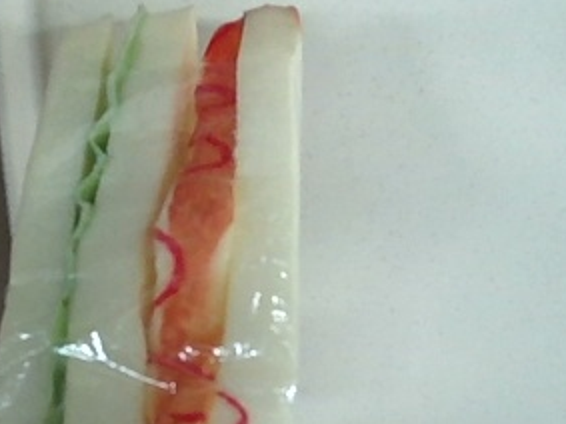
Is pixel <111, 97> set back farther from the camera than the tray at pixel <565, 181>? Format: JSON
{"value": false}
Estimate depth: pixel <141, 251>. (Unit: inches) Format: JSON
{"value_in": 4.7}
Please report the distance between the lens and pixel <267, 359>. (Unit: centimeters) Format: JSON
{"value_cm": 11.3}
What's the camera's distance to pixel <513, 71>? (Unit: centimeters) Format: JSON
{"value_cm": 22.1}
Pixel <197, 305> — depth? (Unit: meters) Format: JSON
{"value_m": 0.115}
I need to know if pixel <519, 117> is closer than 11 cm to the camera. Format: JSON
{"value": false}
